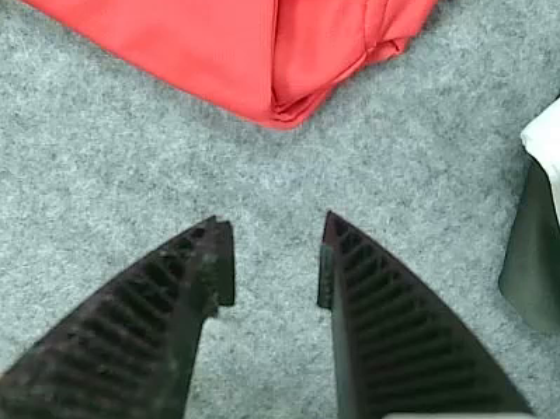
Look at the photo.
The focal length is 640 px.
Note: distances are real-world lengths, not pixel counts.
Measured point to point, the point at 83,112 and the point at 127,20 are 4.8 cm apart.
Measured from the camera, the point at 317,356 is 28.9 cm away.
The distance from the camera to the point at 317,323 is 28.4 cm.
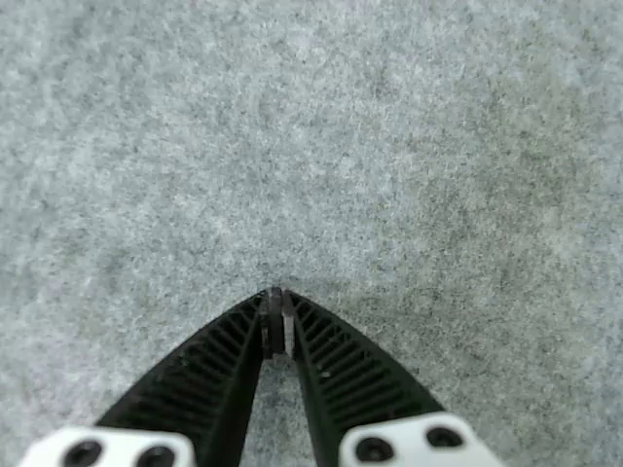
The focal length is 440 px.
Measured point to point, the point at 450,331 and the point at 581,408 are 4.3 cm apart.
Measured from the camera, the point at 374,394 is 8.5 cm away.
The distance from the camera to the point at 450,331 is 12.5 cm.
